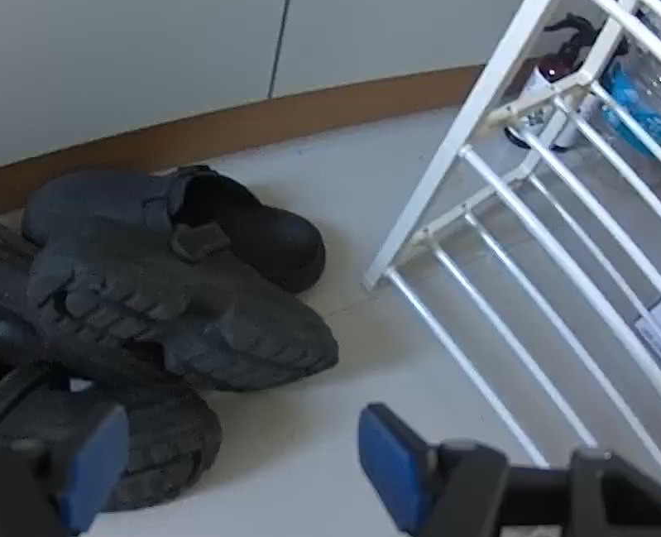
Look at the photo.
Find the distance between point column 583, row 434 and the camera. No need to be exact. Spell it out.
five hundred fifty-two millimetres

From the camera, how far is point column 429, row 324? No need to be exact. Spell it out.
six hundred eight millimetres

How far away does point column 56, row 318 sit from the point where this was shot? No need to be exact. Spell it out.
three hundred ninety-nine millimetres

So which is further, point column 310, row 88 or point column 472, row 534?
point column 310, row 88

